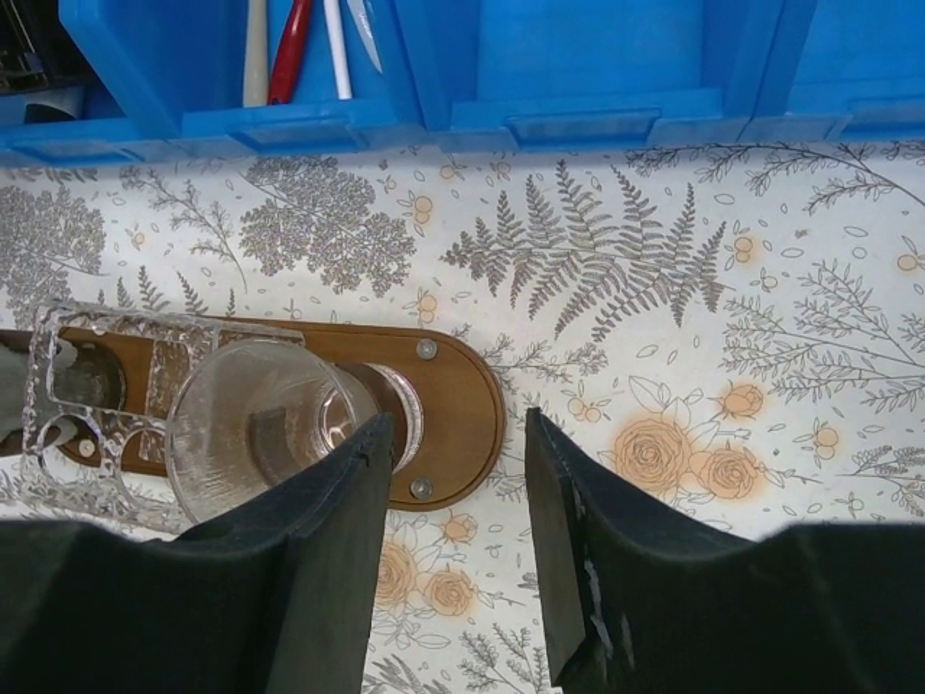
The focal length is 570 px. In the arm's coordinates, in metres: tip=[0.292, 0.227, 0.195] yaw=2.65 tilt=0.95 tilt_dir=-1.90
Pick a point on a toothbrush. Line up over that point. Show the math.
Toothbrush: at (257, 51)
Going straight down, the gripper lands at: (533, 404)
Gap right in the picture ≈ -0.169 m
Gap up in the picture ≈ 0.221 m
Picture right, in the arm's axes = (cos(yaw), sin(yaw)) = (cos(2.65), sin(2.65)) = (-0.882, 0.472)
Picture up, in the arm's axes = (-sin(yaw), cos(yaw)) = (-0.472, -0.882)
Move = gap right · picture right + gap up · picture up = -0.169 · (-0.882, 0.472) + 0.221 · (-0.472, -0.882) = (0.045, -0.275) m
New position = tip + move = (0.292, 0.227) + (0.045, -0.275) = (0.337, -0.048) m
Length of the move = √(0.045² + (-0.275)²) = 0.279 m
Lined up to begin with (within 0.02 m)? 0.279 ≥ 0.02, so no
